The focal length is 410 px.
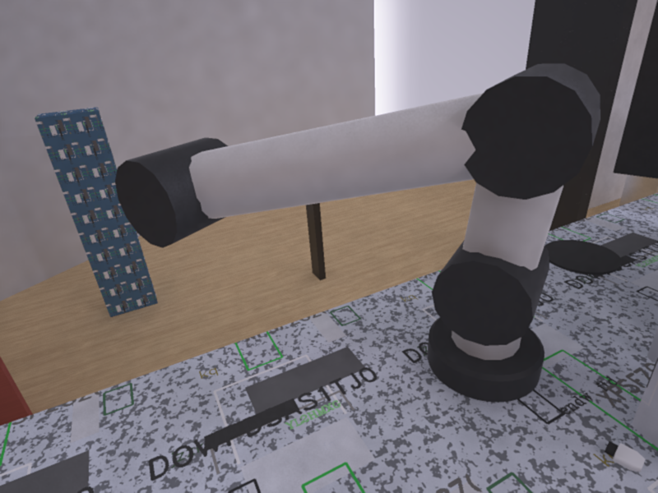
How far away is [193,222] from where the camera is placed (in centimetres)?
38.6

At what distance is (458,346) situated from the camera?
0.42 meters

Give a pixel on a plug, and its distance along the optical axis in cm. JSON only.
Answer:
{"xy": [625, 456], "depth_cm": 33.2}

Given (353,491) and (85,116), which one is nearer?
(353,491)

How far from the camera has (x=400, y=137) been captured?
32.1 centimetres

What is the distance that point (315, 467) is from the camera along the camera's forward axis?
13.74 inches

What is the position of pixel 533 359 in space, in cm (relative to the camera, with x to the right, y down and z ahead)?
(19.7, 10.9, 39.6)

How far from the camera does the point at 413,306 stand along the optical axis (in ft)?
1.79

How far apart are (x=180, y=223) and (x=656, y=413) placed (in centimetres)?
43.7

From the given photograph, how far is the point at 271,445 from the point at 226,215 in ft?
0.71

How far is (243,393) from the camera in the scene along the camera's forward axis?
16.88 inches

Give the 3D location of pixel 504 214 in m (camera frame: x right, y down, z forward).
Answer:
(0.141, -0.026, 0.330)

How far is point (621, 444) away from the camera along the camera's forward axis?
0.34 metres

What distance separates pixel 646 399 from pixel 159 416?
0.44 meters

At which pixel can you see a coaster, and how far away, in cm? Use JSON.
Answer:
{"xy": [583, 257], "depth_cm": 61.8}

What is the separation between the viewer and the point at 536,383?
403 mm

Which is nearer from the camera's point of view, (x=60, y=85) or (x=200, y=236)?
(x=60, y=85)

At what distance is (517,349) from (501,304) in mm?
91

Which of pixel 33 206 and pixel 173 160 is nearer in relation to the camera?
pixel 173 160
